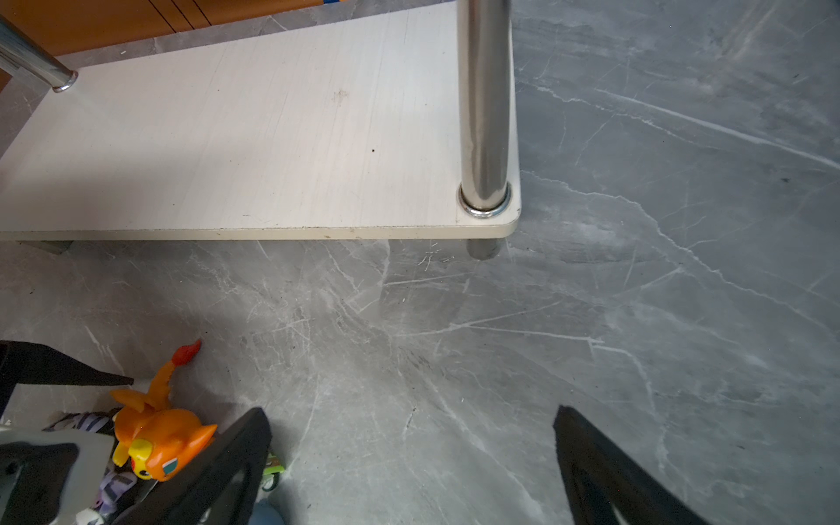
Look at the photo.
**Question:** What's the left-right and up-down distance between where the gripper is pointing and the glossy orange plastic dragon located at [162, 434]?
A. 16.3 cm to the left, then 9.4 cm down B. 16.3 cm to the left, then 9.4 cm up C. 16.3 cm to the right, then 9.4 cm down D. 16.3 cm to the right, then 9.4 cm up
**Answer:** A

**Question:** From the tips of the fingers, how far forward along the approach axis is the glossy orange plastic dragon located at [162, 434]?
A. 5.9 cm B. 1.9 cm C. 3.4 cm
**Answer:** A

